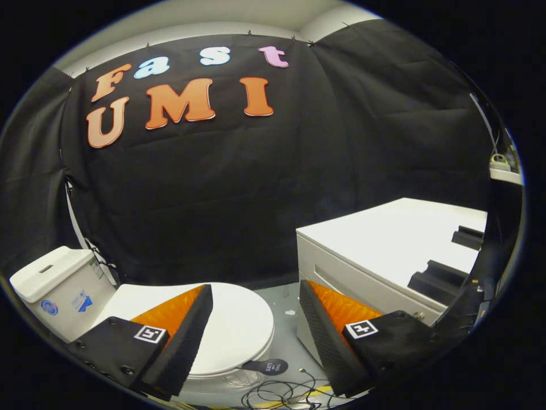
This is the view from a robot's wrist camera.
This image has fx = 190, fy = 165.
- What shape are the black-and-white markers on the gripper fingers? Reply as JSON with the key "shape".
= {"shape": "square"}
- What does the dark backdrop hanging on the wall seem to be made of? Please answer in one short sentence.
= It seems to be made of black fabric.
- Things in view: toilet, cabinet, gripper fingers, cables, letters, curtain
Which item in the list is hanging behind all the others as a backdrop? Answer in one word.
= Curtain
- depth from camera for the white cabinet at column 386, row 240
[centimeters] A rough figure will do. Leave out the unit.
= 33
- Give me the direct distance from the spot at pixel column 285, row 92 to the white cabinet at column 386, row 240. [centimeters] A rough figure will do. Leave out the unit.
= 112
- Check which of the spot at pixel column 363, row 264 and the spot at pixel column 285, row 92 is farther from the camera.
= spot at pixel column 285, row 92
